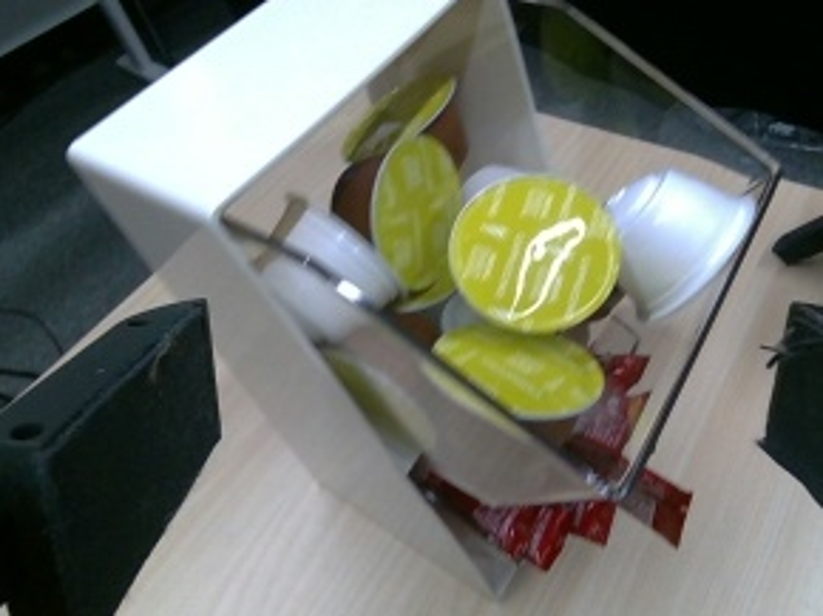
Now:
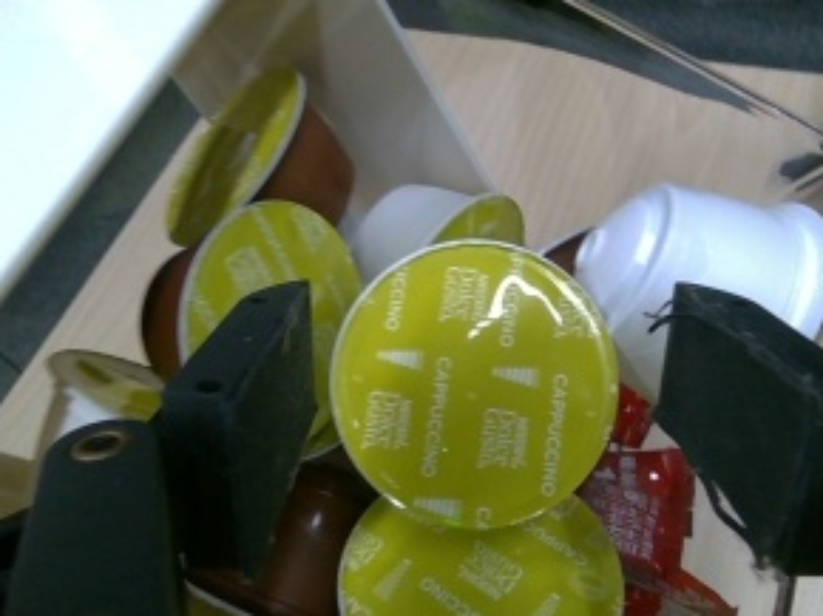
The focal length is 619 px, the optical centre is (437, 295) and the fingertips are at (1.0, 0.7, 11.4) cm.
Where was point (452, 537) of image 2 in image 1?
[503, 346]
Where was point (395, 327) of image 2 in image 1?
[494, 214]
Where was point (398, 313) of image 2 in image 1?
[497, 206]
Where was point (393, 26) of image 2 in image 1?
[518, 61]
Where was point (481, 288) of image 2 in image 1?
[548, 202]
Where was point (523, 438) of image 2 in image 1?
[559, 286]
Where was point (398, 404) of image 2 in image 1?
[488, 255]
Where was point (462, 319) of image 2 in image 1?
[534, 216]
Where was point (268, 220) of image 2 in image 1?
[425, 147]
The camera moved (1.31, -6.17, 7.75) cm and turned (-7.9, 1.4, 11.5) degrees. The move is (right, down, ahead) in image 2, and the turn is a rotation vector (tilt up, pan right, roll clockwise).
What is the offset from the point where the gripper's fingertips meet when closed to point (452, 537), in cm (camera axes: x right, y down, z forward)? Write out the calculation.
Same point in image 1: (503, 346)
Lens distortion: small
Without the rotation = (503, 346) rotated by (7.9, -1.4, -11.5) degrees = (488, 248)
Shift in y = 248 - 537 = -289 px
Pixels from centre = 248 - 295 = -47 px
Depth = (focal length × move down - pixels from centre × move ahead) / shift = (619 × (-6.17) - (-47) × 7.75) / (-289) = (-3819.23 - (-364.25)) / (-289) = -3454.98 / (-289) = 12.0 cm
Right of the camera = (x - centre x) × depth / focal length = (452 - 437) × 12.0 / 619 = 0.3 cm
Down from the camera = (y - centre y) × depth / focal length = (537 - 295) × 12.0 / 619 = 4.7 cm
From the fingertips = (right, down, depth) - fingertips = (0.3, 4.7, 12.0) - (1.0, 0.7, 11.4) = (-0.7, 4.0, 0.6) cm
Between the fingers? no
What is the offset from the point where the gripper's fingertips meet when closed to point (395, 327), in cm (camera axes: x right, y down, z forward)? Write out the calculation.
Same point in image 1: (494, 214)
Lens distortion: small
Without the rotation = (494, 214) rotated by (7.9, -1.4, -11.5) degrees = (454, 117)
Shift in y = 117 - 327 = -210 px
Pixels from centre = 117 - 295 = -178 px
Depth = (focal length × move down - pixels from centre × move ahead) / shift = (619 × (-6.17) - (-178) × 7.75) / (-210) = (-3819.23 - (-1379.5)) / (-210) = -2439.73 / (-210) = 11.6 cm
Right of the camera = (x - centre x) × depth / focal length = (395 - 437) × 11.6 / 619 = -0.8 cm
Down from the camera = (y - centre y) × depth / focal length = (327 - 295) × 11.6 / 619 = 0.6 cm
From the fingertips = (right, down, depth) - fingertips = (-0.8, 0.6, 11.6) - (1.0, 0.7, 11.4) = (-1.8, -0.1, 0.2) cm
Between the fingers? yes
